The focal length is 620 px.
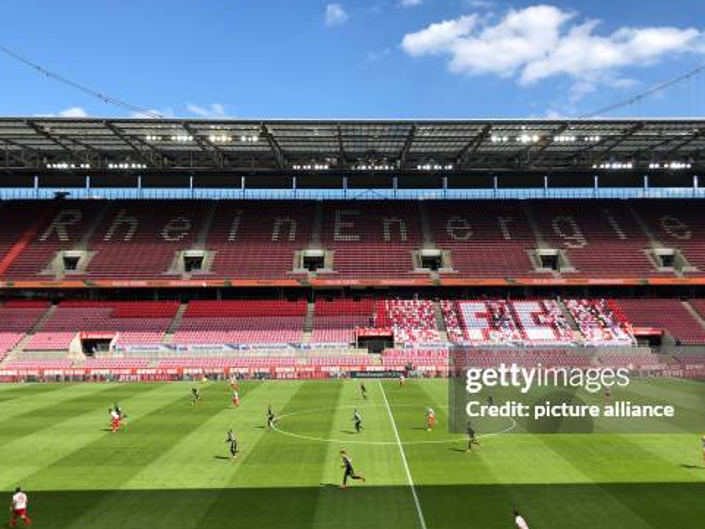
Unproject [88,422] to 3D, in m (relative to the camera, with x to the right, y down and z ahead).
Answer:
(-13.40, 8.05, 31.68)

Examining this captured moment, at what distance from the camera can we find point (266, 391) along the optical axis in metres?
43.2

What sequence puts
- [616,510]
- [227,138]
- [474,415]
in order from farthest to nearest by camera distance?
[227,138]
[474,415]
[616,510]

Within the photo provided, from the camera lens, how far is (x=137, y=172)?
233 ft

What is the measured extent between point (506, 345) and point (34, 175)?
195 feet

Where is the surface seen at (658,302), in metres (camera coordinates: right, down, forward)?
(30.93, 3.85, 61.85)

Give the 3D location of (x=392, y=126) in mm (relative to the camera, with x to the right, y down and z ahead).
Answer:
(3484, -12046, 54687)

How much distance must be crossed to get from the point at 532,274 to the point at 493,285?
4.55 metres

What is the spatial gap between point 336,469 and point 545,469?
7.53 meters

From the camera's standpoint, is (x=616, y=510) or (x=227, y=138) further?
(x=227, y=138)

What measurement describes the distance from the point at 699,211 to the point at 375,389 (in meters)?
50.8

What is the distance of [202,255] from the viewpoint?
67.5 metres

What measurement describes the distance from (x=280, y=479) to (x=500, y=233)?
2140 inches

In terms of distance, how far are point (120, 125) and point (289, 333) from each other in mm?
23617

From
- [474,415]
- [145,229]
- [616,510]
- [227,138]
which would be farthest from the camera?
[145,229]

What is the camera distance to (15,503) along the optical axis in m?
16.7

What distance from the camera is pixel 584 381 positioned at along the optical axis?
649 inches

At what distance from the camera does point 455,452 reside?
81.1ft

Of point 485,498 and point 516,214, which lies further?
point 516,214

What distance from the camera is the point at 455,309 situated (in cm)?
6212

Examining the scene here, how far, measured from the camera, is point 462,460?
2330 cm

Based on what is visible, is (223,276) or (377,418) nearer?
(377,418)

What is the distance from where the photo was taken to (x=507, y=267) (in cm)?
6488
